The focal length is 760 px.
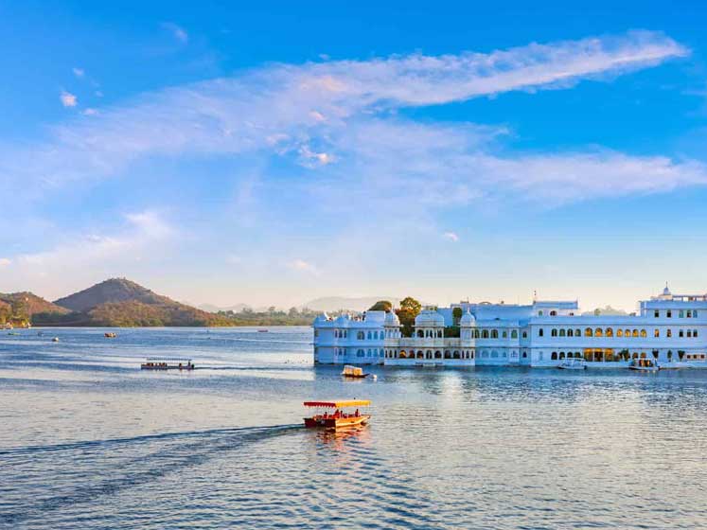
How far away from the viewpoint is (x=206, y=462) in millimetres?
45530

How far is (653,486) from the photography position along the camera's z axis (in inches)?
1601

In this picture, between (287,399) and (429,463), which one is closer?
(429,463)

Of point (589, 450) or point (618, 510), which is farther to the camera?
point (589, 450)

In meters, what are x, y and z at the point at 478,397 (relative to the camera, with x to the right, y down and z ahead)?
(12.95, 13.70, 78.74)

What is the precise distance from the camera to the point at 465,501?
1481 inches

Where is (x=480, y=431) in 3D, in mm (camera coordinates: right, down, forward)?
(9499, 12454, 56899)

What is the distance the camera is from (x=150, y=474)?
41867mm

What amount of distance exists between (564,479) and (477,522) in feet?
32.3

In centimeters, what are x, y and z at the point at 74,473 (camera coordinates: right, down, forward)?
(-1534, 1148, 4201)

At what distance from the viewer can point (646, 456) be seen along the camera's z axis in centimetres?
4818

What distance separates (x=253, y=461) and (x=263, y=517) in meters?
11.4

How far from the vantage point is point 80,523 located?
110ft

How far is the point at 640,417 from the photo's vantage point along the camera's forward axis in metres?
64.3

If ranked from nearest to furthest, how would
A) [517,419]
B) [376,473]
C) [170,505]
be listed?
[170,505] → [376,473] → [517,419]

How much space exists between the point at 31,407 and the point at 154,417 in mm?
14257

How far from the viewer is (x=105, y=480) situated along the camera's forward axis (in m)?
40.5

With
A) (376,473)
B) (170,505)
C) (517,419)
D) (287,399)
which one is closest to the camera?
(170,505)

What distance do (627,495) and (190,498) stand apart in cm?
2215

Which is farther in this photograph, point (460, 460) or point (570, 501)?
point (460, 460)

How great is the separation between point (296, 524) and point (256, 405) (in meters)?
38.6

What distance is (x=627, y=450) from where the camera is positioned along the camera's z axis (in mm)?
50213

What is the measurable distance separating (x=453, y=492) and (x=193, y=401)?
41.7 meters
